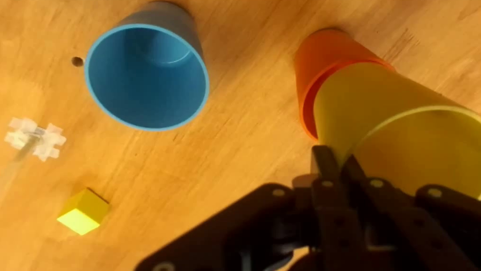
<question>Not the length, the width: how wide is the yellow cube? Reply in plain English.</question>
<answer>Approximately 43 mm.</answer>
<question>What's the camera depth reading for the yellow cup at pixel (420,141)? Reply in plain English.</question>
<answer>It's about 203 mm away.</answer>
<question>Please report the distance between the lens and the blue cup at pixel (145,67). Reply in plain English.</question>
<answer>Maybe 294 mm.</answer>
